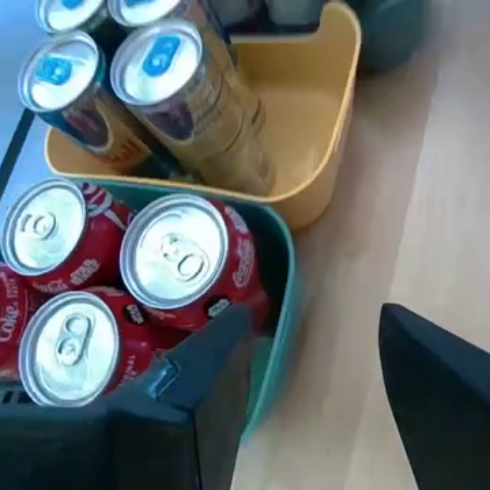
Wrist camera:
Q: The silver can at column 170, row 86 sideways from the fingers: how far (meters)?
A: Left: 0.057 m
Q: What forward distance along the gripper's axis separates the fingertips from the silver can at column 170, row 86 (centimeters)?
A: 14.2 cm
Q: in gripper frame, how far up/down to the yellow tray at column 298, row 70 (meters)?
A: Up: 0.069 m
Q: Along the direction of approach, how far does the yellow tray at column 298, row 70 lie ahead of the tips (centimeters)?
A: 25.4 cm
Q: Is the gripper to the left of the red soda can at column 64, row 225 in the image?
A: Nope
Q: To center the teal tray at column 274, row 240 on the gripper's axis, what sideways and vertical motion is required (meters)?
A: Left: 0.003 m, down: 0.030 m
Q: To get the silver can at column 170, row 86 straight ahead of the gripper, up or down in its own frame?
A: Up
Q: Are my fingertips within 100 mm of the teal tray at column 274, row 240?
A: Nope
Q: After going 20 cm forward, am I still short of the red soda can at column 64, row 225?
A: Nope
